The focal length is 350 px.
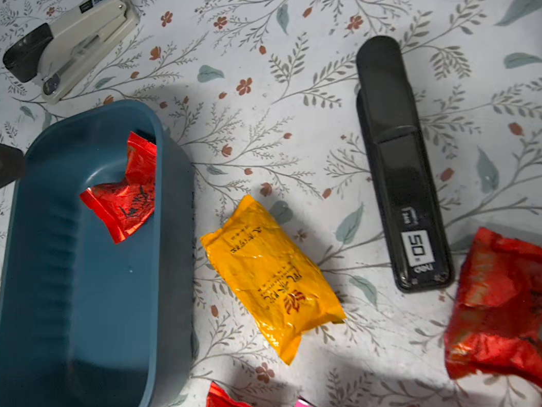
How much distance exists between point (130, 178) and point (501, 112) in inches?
11.85

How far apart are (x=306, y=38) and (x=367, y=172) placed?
5.55 inches

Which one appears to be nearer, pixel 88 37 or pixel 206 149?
pixel 206 149

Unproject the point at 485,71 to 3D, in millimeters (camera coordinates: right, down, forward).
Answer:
(161, -91, 271)

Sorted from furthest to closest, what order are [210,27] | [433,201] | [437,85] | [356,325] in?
[210,27], [437,85], [356,325], [433,201]

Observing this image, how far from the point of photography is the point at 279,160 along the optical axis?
0.310 meters

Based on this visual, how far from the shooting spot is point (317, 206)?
0.285 metres

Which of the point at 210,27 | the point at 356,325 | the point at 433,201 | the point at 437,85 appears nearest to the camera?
the point at 433,201

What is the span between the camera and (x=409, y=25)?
304 mm

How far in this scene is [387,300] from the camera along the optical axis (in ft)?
0.802

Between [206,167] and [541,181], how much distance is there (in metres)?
0.264

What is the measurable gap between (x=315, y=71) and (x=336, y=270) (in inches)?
6.68

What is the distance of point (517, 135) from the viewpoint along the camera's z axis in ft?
0.822

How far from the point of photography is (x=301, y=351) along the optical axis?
0.254 metres

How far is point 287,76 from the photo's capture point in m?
0.332

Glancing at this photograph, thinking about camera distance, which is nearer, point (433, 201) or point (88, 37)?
point (433, 201)

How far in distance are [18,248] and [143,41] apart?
251 mm

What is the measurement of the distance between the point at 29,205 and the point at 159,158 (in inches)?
6.02

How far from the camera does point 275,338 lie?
22.6cm

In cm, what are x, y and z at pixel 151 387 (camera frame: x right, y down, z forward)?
(-7.8, 11.1, 21.4)

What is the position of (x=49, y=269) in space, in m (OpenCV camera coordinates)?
(-0.212, 0.060, 0.323)

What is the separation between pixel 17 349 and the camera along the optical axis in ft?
0.924

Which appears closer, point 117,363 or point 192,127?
point 117,363
